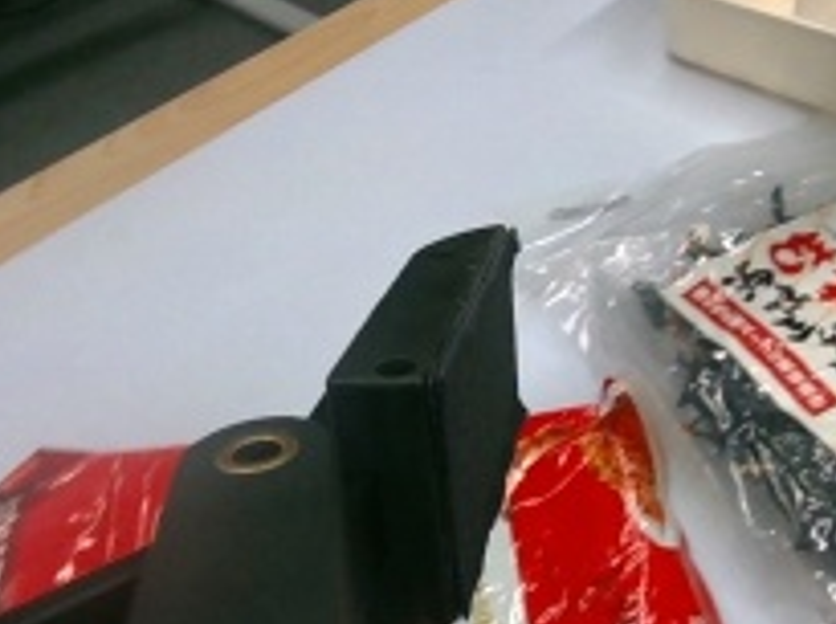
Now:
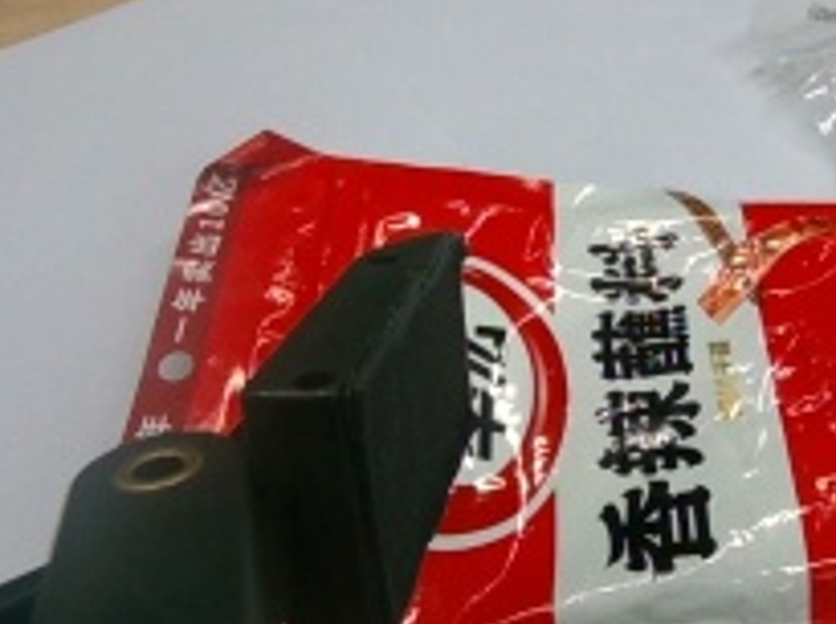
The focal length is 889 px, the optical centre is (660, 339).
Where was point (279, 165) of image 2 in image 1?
[59, 475]
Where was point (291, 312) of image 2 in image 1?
hidden
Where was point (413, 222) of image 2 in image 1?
hidden
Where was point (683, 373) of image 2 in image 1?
hidden
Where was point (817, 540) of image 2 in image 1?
out of view
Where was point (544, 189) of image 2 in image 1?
hidden
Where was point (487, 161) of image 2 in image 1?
hidden
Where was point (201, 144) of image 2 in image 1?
out of view
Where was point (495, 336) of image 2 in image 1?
hidden
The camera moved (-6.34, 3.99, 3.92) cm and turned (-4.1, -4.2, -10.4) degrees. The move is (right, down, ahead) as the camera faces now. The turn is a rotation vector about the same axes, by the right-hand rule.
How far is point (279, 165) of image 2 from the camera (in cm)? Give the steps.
In image 1: (59, 475)
Lens distortion: small
Corrected for the turn = (59, 475) rotated by (4.1, 4.2, 10.4) degrees = (143, 307)
Parallax in y = 307 - 165 = 142 px
Pixels from centre = 307 - 339 = -32 px
Depth = (focal length * move down - pixels from centre * move ahead) / parallax = (889 * 3.99 - (-32) * 3.92) / 142 = (3547.11 - (-125.44)) / 142 = 3672.55 / 142 = 25.9 cm
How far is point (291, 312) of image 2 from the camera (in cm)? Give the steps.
In image 1: hidden, so can't triangulate
Depth ≈ 23.2 cm
